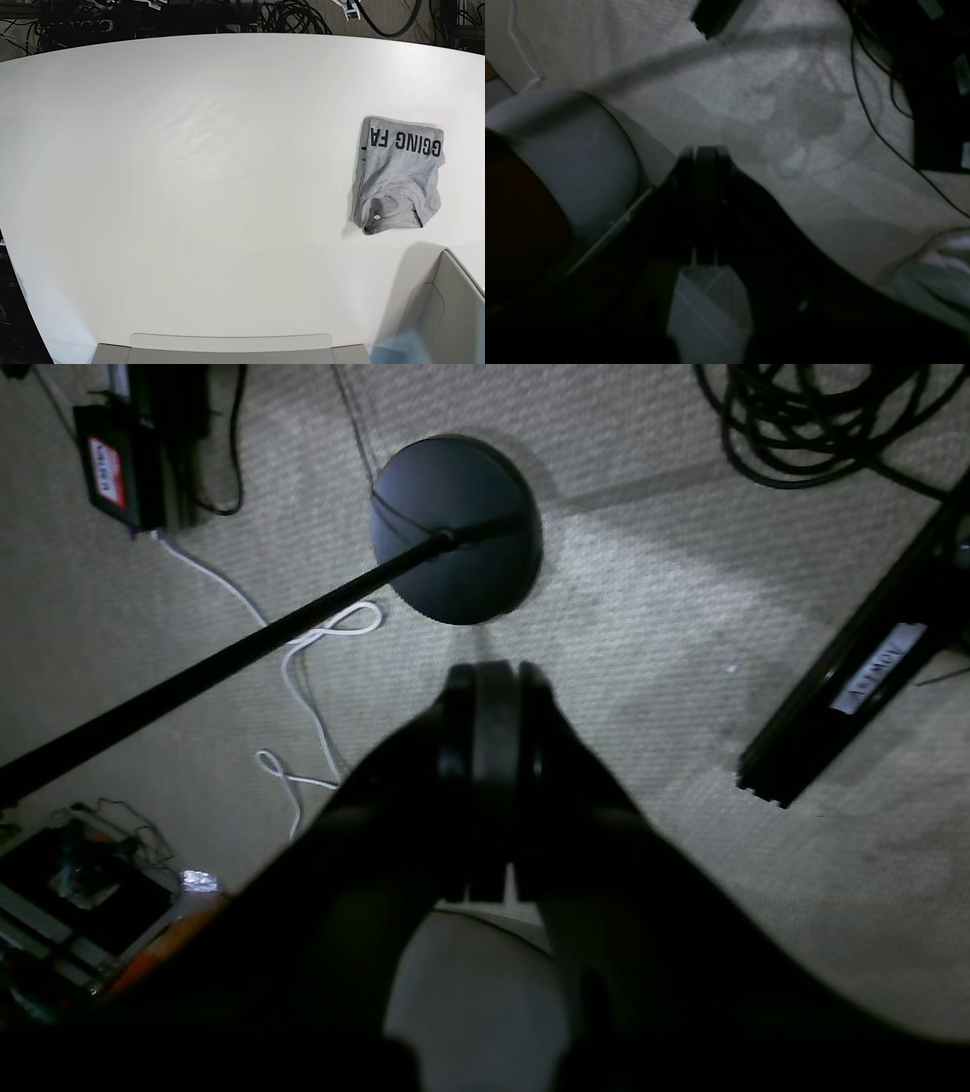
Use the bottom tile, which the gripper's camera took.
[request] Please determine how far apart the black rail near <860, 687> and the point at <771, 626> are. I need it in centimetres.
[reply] 3.6
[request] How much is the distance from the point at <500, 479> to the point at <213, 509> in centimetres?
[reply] 16.0
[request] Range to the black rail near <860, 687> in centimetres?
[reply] 18.2
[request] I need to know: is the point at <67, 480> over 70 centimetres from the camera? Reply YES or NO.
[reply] NO.
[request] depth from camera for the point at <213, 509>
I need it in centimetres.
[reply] 27.9
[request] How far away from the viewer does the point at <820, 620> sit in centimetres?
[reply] 19.0
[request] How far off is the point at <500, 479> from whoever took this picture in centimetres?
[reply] 20.9
